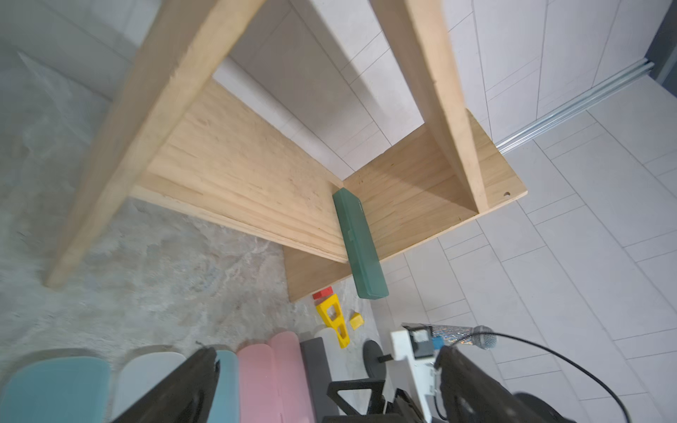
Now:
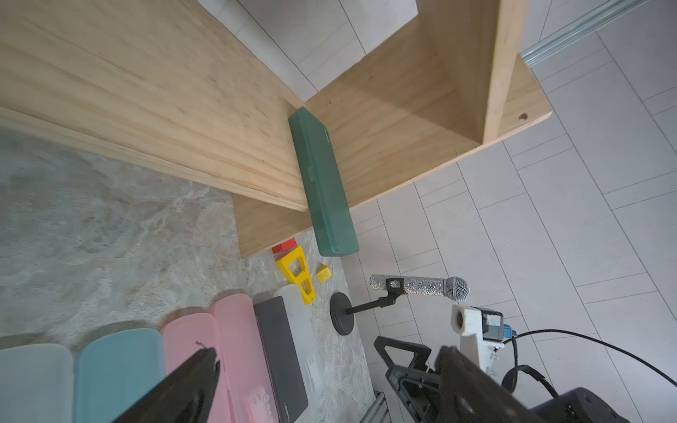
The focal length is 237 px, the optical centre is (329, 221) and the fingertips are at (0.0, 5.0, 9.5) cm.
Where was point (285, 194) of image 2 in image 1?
[333, 250]
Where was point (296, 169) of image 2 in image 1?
[339, 232]
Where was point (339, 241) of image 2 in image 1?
[373, 286]
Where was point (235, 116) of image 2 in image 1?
[302, 201]
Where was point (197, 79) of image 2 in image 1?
[282, 181]
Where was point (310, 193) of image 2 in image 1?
[349, 249]
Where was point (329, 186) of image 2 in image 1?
[364, 243]
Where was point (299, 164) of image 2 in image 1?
[341, 228]
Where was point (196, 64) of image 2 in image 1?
[282, 172]
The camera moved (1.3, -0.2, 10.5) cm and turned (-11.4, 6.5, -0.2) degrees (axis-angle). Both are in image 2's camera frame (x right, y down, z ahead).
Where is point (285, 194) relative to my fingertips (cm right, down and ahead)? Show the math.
In image 1: (333, 250)
Lens distortion: small
Without the rotation = (333, 250) rotated by (11.4, -6.5, 0.2) degrees = (306, 203)
Disparity in x = 306 - 285 = 21 px
Pixels from centre = 306 - 329 = -23 px
Depth = (focal length × move right - pixels from centre × move ahead) / disparity = (237 × 1.3 - (-23) × 10.5) / 21 = (308.1 - (-241.5)) / 21 = 549.6 / 21 = 26.2 cm
Right of the camera = (x - centre x) × depth / focal length = (285 - 329) × 26.2 / 237 = -4.9 cm
Down from the camera = (y - centre y) × depth / focal length = (194 - 221) × 26.2 / 237 = -3.0 cm
From the fingertips = (right, down, depth) - fingertips = (-4.9, -3.0, 26.2) - (0.0, 5.0, 9.5) = (-4.9, -8.0, 16.7) cm
Would closing now pinch that exact spot? no
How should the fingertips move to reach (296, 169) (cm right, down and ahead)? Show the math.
In image 1: (339, 232)
Lens distortion: small
Without the rotation = (339, 232) rotated by (11.4, -6.5, 0.2) degrees = (312, 184)
Disparity in x = 312 - 296 = 16 px
Pixels from centre = 312 - 329 = -17 px
Depth = (focal length × move right - pixels from centre × move ahead) / disparity = (237 × 1.3 - (-17) × 10.5) / 16 = (308.1 - (-178.5)) / 16 = 486.6 / 16 = 30.4 cm
Right of the camera ≈ -4.2 cm
Down from the camera ≈ -6.3 cm
From the fingertips = (right, down, depth) - fingertips = (-4.2, -6.3, 30.4) - (0.0, 5.0, 9.5) = (-4.2, -11.3, 20.9) cm
Would closing now pinch that exact spot? no
